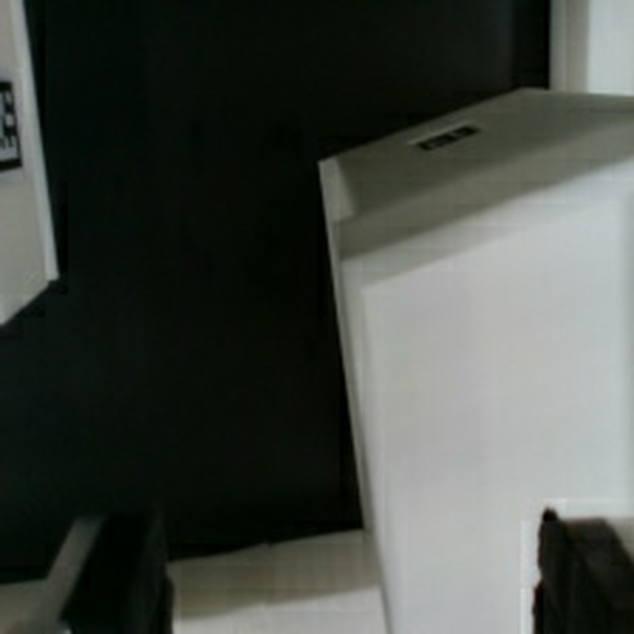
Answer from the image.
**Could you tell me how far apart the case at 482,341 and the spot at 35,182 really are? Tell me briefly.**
19.5 centimeters or so.

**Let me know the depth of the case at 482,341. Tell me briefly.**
12.5 centimeters from the camera.

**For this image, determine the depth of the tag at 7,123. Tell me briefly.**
18.4 centimeters or so.

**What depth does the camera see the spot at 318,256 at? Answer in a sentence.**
I'd say 22.1 centimeters.

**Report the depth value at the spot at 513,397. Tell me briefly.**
12.8 centimeters from the camera.

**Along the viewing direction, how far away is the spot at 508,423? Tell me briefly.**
Somewhere near 12.9 centimeters.

